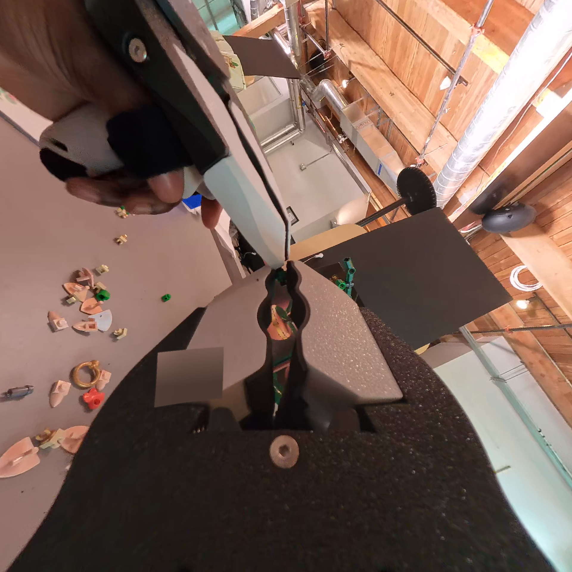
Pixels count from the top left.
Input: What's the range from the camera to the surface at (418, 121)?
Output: 319.8 centimeters
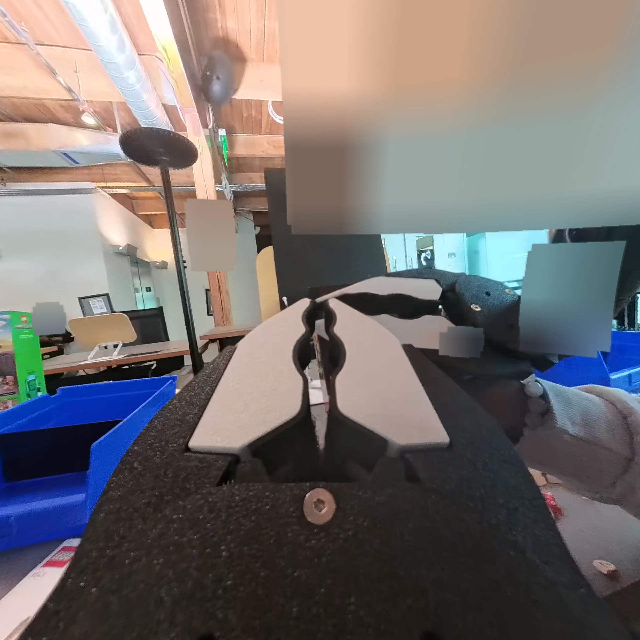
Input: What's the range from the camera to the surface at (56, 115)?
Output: 319.1 centimeters
